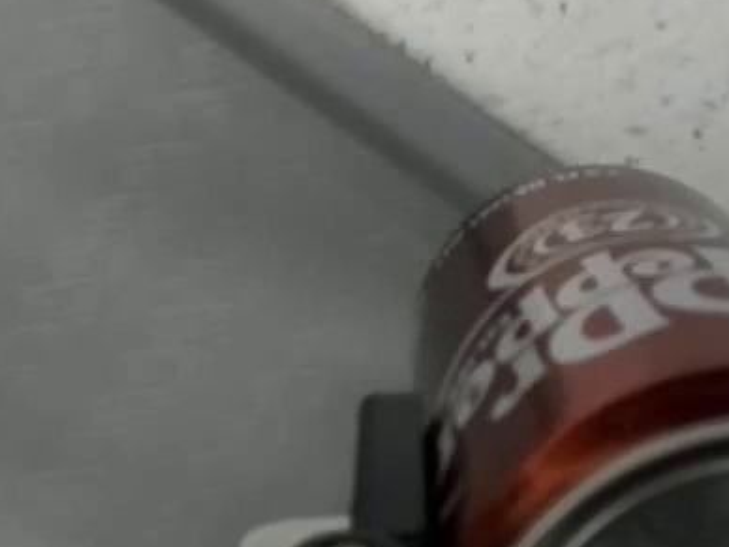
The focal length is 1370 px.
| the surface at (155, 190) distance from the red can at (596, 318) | 133 mm |
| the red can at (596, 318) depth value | 148 mm |
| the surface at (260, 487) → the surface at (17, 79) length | 95 mm |
